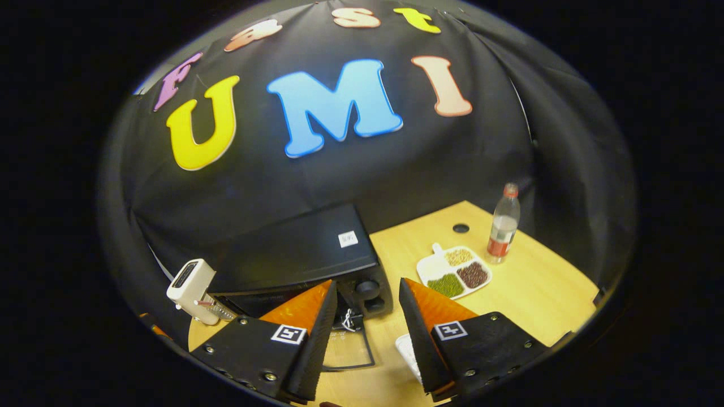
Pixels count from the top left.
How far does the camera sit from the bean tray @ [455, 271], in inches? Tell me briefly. The range from the camera to the bean tray @ [455, 271] is 14.3in.
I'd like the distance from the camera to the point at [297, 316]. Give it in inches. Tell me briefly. The point at [297, 316] sits 3.2in from the camera.
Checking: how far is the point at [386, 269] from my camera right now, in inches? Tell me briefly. The camera is separated from the point at [386, 269] by 17.4in.
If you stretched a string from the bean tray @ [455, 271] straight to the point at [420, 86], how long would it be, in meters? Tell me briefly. The bean tray @ [455, 271] and the point at [420, 86] are 0.609m apart.
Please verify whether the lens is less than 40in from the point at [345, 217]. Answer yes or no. yes
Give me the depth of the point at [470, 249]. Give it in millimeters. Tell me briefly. The camera sees the point at [470, 249] at a depth of 422mm.
